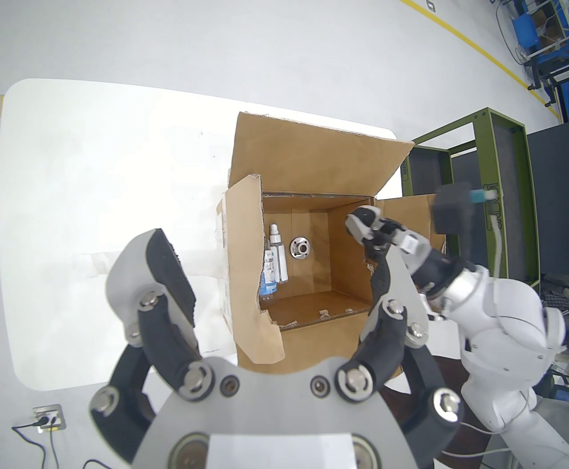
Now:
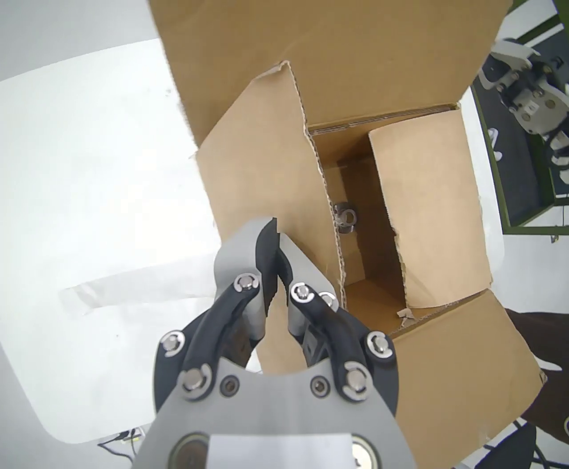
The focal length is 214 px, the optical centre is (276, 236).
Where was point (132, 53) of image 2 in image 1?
[182, 99]
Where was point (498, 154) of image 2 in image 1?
hidden
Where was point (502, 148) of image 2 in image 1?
hidden
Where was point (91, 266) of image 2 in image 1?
[108, 241]
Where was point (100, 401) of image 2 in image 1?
[79, 353]
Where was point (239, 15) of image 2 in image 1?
[271, 144]
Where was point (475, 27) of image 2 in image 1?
[385, 162]
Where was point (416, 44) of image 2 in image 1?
[350, 167]
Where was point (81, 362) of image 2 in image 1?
[73, 316]
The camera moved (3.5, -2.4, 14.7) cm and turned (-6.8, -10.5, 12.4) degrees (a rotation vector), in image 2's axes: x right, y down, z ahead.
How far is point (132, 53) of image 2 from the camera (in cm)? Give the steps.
Same point in image 1: (182, 99)
Lens distortion: too large to triangulate
Estimated depth ≈ 30.8 cm
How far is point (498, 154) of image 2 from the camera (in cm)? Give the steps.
Same point in image 1: hidden, so can't triangulate
Estimated depth ≈ 69.4 cm
